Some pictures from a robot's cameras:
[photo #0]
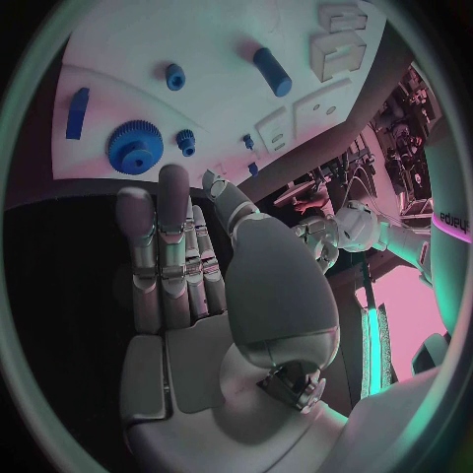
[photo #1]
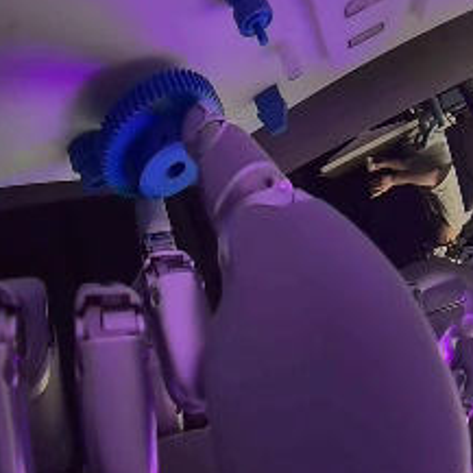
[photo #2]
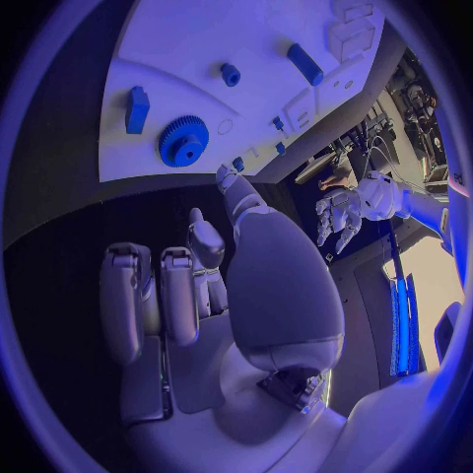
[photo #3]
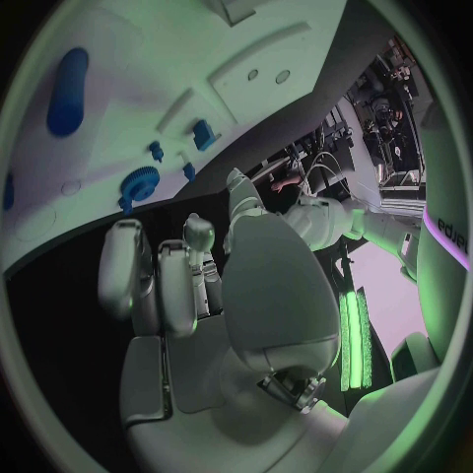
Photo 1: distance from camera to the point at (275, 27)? The point at (275, 27) sits 128 mm from the camera.
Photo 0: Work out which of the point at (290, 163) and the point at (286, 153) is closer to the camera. Looking at the point at (290, 163) and the point at (286, 153), what sits nearer the lens is the point at (286, 153).
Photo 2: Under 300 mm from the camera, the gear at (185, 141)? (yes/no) yes
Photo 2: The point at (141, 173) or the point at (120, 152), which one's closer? Between the point at (120, 152) and the point at (141, 173), the one that comes first in depth is the point at (120, 152).
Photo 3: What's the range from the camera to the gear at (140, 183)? The gear at (140, 183) sits 152 mm from the camera.
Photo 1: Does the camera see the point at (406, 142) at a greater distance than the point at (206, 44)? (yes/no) yes
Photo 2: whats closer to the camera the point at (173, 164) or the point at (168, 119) In the depth comparison of the point at (173, 164) and the point at (168, 119), the closer one is the point at (168, 119).
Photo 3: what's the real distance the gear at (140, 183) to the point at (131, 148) Measured point to point, the gear at (140, 183) and the point at (131, 148) are 54 mm apart.
